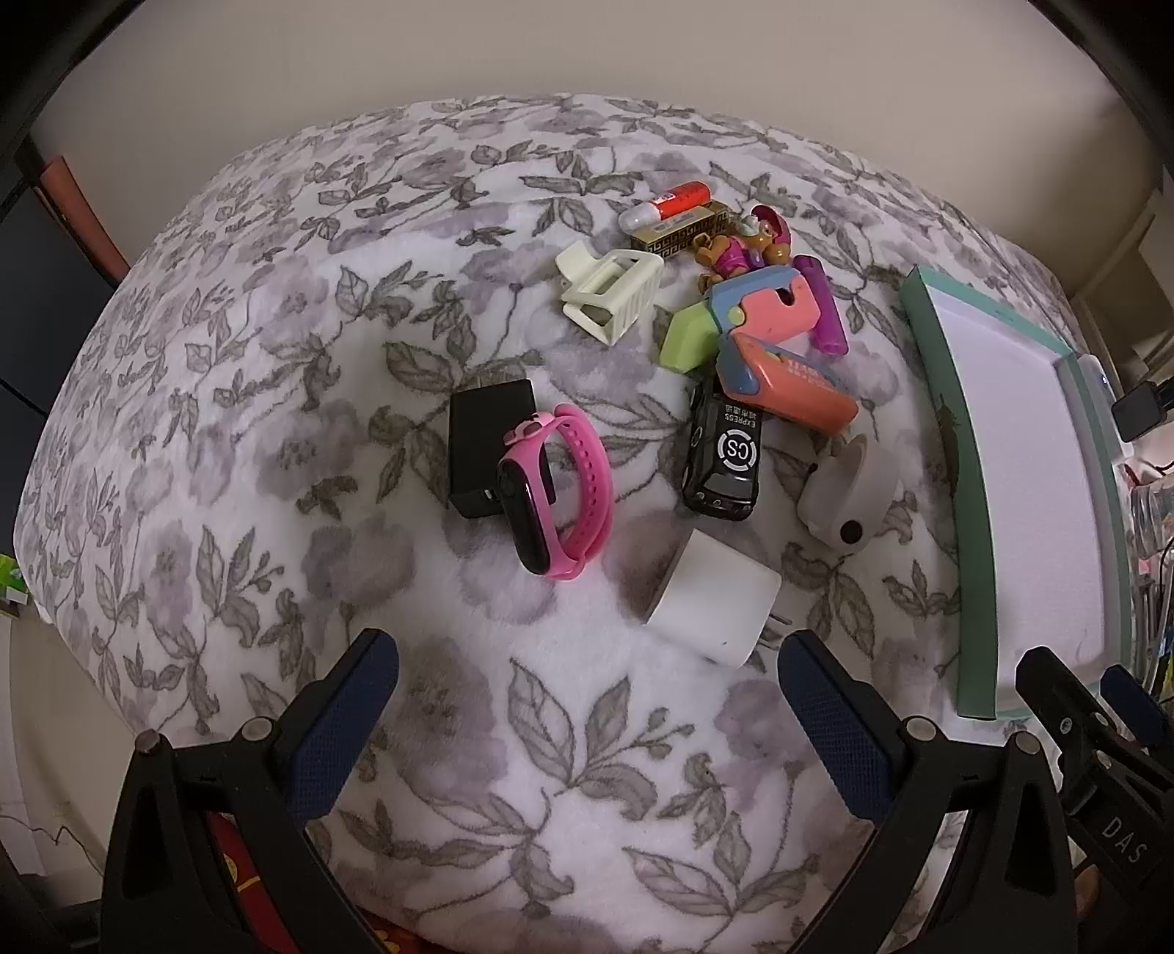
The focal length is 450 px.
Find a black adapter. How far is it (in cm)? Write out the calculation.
Location: (483, 415)
Endpoints: (492, 384), (492, 514)
Span in pixels = 514 - 384 = 130 px
Real span ≈ 5.6 cm
Depth = focal length · real span / span in pixels = 450 · 5.6 / 130 = 19.4 cm
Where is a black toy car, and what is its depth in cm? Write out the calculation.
Location: (719, 485)
Endpoints: (716, 516), (730, 399)
Span in pixels = √((730 - 716)² + (516 - 399)²) = 118 px
Real span ≈ 5.1 cm
Depth = focal length · real span / span in pixels = 450 · 5.1 / 118 = 19.4 cm
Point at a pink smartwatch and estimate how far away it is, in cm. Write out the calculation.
Location: (544, 555)
Endpoints: (531, 416), (583, 566)
Span in pixels = √((583 - 531)² + (566 - 416)²) = 159 px
Real span ≈ 6.2 cm
Depth = focal length · real span / span in pixels = 450 · 6.2 / 159 = 17.5 cm
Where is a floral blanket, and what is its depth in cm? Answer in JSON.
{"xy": [234, 494], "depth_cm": 20.2}
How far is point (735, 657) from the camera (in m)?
0.15
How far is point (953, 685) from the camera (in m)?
0.16
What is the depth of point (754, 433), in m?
0.18
